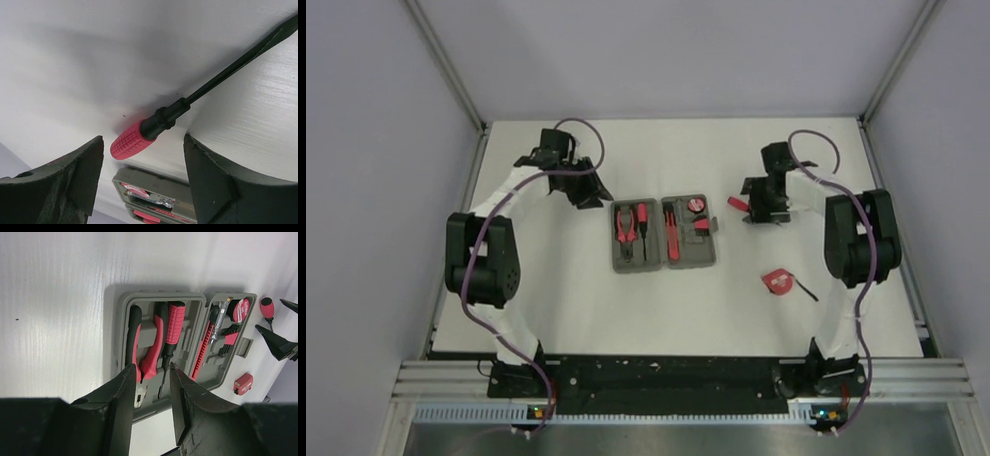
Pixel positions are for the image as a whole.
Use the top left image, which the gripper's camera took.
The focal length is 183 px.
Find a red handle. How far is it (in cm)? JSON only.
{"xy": [132, 139], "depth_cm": 14.4}
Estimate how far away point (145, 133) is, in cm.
13.5
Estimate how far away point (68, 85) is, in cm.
14.9
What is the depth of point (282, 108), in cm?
9.7
